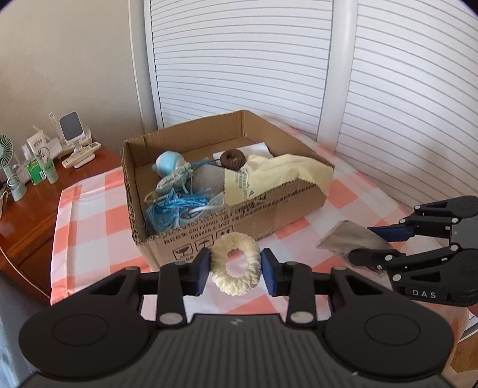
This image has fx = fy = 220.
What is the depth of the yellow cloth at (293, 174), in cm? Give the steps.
True size ≈ 14.6 cm
Endpoints: (224, 182), (333, 170)
Size in pixels = sqrt((333 - 224)^2 + (182 - 170)^2) = 110 px
Distance = focal length * true size / size in pixels = 220 * 14.6 / 110 = 29.2 cm
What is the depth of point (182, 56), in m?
0.646
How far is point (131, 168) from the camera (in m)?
0.351
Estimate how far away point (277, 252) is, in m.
0.266
